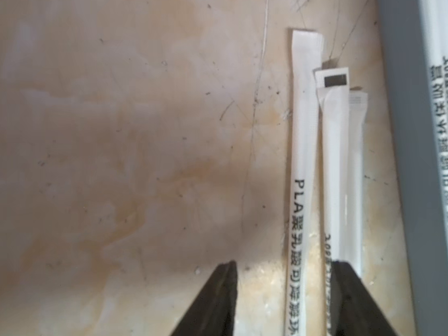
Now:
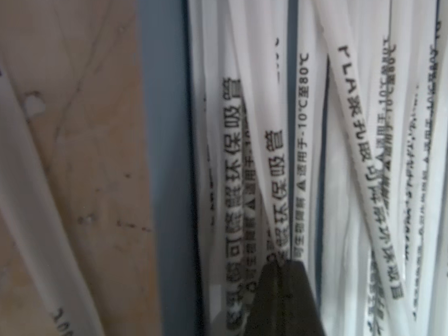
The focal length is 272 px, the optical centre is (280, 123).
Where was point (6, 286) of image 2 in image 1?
[294, 214]
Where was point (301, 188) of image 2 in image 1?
out of view
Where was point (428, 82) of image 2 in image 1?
out of view
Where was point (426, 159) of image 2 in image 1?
out of view
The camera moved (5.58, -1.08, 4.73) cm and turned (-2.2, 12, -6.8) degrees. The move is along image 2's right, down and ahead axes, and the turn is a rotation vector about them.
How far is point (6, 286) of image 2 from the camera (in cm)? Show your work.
Same point in image 1: (294, 214)
Lens distortion: small, but non-square pixels can throw off triangulation
Estimated depth ≈ 7.9 cm
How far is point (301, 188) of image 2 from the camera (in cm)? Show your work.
Same point in image 1: out of view, so can't triangulate
Estimated depth ≈ 9.5 cm
